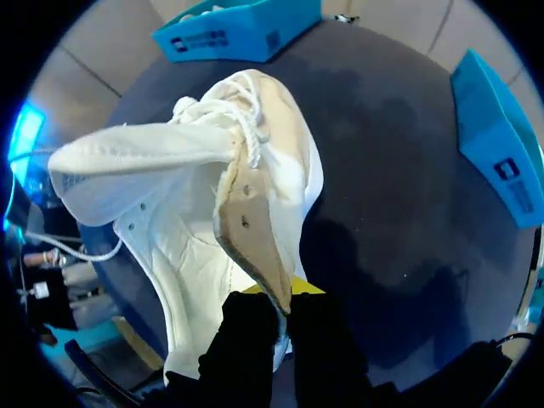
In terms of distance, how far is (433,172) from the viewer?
0.201 metres

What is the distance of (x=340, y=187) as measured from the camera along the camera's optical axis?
21.8 cm

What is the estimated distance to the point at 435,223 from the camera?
191mm

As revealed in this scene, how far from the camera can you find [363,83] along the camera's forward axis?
23.6 cm

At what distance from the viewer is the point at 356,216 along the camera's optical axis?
21.0 centimetres

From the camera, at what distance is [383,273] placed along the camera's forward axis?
194mm

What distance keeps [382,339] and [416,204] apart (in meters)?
0.200

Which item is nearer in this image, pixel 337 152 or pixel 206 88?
pixel 337 152

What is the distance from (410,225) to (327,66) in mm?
308

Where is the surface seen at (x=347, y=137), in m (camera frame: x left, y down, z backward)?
(-0.089, -0.101, -0.226)

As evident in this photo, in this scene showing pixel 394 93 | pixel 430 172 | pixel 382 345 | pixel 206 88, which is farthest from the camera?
pixel 206 88

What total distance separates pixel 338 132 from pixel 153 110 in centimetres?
42.3

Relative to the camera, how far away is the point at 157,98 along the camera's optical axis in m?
0.306

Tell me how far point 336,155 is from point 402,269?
0.180m

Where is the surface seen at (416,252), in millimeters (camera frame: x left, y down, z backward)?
(-182, 60, -190)

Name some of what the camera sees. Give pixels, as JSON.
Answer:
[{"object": "tongue", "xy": [128, 166]}, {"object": "shoe", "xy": [188, 230]}]

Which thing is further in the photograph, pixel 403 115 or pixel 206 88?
pixel 206 88

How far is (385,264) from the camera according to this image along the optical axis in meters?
0.196
